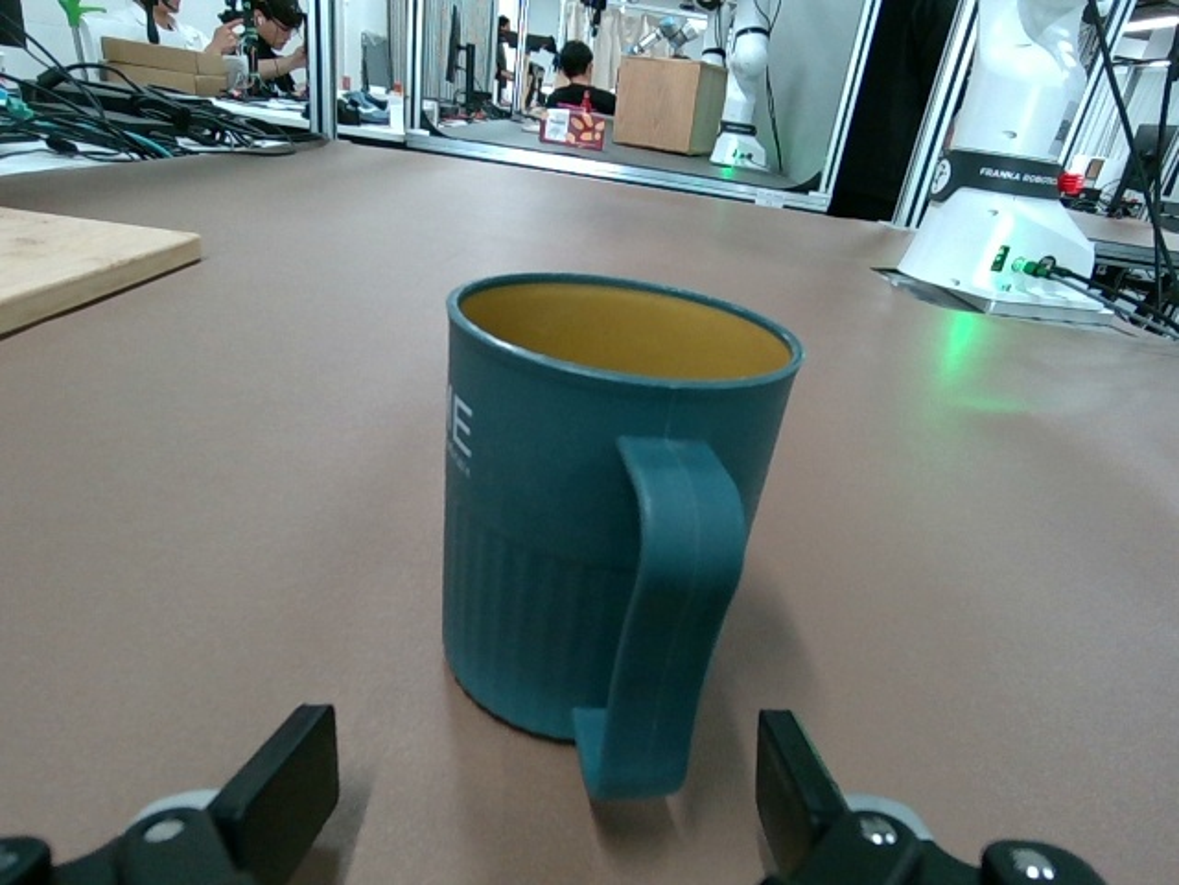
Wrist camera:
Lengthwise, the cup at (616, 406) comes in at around 0.117 meters.
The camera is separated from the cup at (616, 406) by 0.128 meters.
